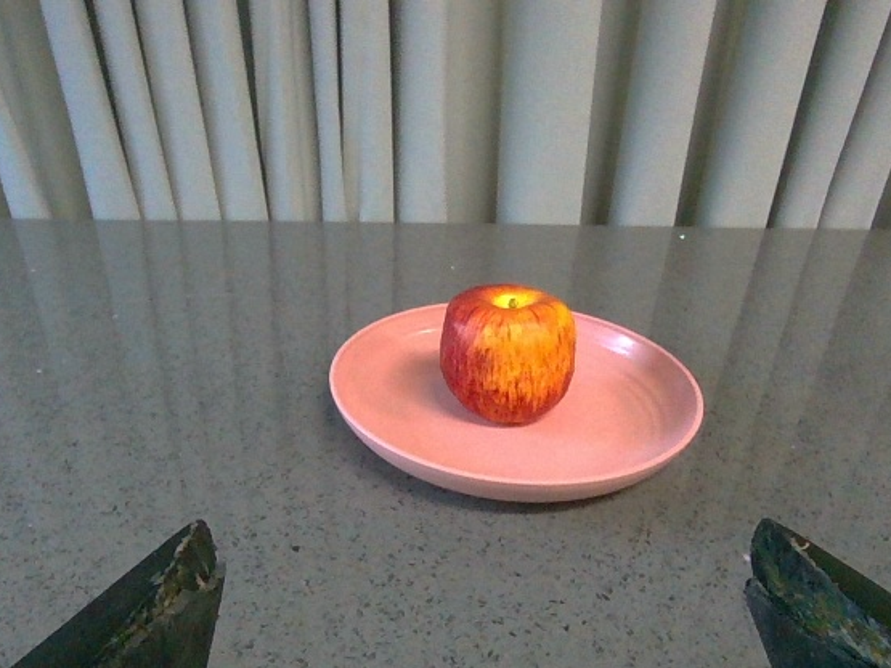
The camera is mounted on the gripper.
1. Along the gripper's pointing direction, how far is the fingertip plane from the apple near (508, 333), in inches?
8.0 in.
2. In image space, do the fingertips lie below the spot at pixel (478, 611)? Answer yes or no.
No.
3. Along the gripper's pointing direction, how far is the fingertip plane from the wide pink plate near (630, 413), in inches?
8.6 in.
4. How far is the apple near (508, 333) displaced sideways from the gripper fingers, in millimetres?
37 mm right, roughly.
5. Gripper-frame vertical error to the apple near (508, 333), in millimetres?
Move 59 mm down.
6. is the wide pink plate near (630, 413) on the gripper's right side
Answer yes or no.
yes
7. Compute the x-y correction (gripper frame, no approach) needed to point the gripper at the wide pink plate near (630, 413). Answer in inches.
You'd move 4.3 in right and 4.5 in down.
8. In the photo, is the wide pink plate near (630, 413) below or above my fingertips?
In the photo, the wide pink plate near (630, 413) is above the fingertips.
